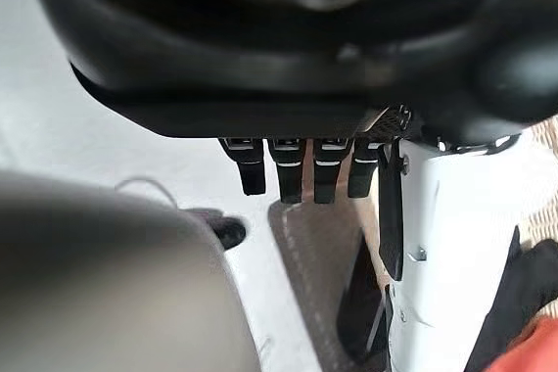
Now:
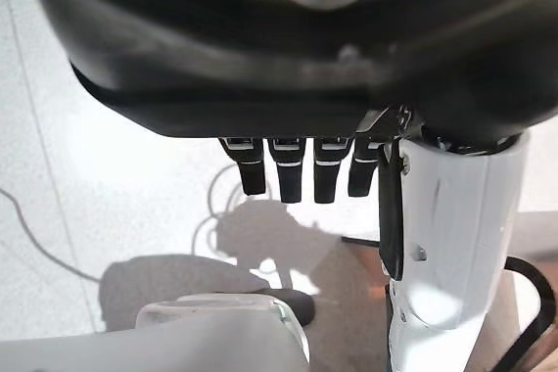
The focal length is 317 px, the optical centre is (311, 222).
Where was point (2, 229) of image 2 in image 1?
out of view
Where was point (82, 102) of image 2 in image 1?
out of view
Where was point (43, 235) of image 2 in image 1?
out of view
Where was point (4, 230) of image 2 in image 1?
out of view
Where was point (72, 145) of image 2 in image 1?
out of view
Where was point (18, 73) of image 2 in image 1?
out of view
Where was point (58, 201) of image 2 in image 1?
out of view
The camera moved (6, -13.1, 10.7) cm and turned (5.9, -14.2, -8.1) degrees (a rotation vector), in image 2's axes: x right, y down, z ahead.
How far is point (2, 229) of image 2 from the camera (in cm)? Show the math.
Same point in image 1: out of view, so can't triangulate
Depth by eye ≈ 46.4 cm
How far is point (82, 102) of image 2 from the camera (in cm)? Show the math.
Same point in image 1: out of view, so can't triangulate
Depth by eye ≈ 47.9 cm
